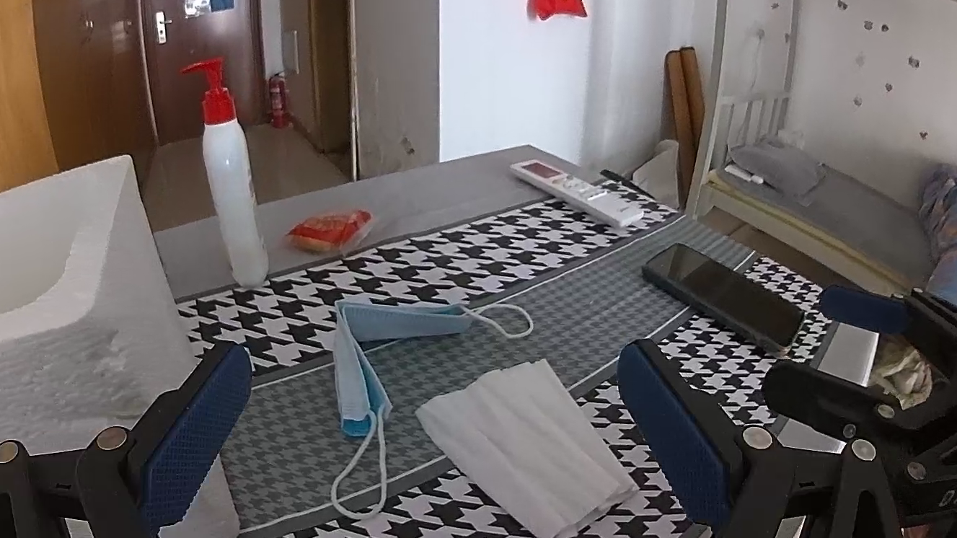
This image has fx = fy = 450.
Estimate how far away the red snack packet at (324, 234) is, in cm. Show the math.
True span ≈ 8.3 cm
Edges: (288, 241), (368, 226)
Apparent span = √((368 - 288)² + (241 - 226)²) = 81 px
Depth = focal length · true span / apparent span = 450 · 8.3 / 81 = 46.1 cm
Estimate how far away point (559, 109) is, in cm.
172.7
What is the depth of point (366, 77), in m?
1.956
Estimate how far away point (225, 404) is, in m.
0.089
